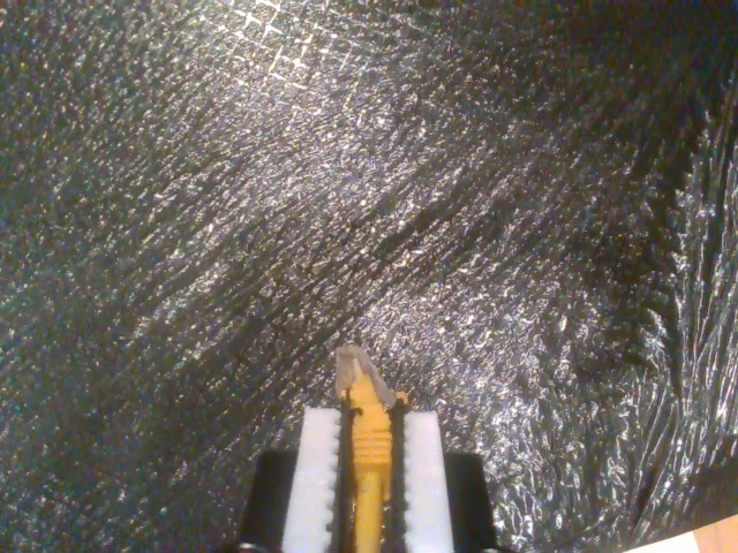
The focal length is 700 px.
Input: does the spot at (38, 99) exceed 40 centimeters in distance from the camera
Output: nope
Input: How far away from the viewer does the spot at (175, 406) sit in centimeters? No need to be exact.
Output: 29 centimeters
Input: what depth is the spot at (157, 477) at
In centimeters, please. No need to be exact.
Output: 28 centimeters
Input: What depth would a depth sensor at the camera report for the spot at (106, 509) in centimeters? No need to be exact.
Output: 28 centimeters
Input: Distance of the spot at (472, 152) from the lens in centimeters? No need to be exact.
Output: 30 centimeters
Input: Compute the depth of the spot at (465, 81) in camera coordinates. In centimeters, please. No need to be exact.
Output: 31 centimeters
